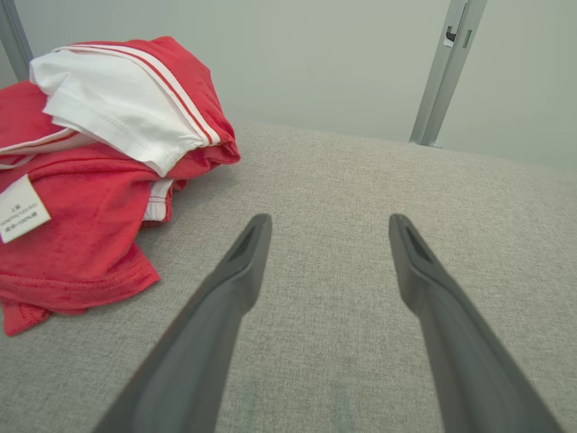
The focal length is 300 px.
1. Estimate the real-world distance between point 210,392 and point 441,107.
764 mm.
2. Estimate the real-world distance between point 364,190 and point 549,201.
218 mm.
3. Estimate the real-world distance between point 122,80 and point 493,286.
311 mm.
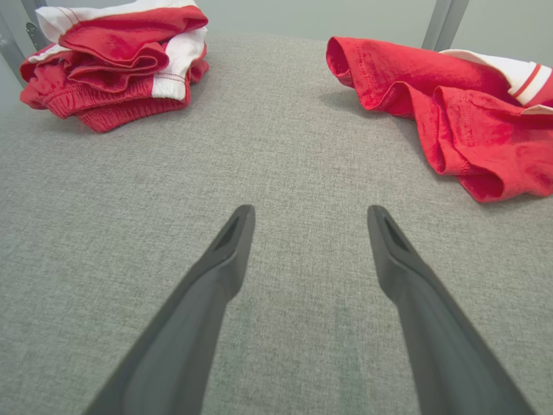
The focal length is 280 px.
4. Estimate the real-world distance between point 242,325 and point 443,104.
205 mm.
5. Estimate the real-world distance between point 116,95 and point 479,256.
267 mm.
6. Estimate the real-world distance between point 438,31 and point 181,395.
799 mm.
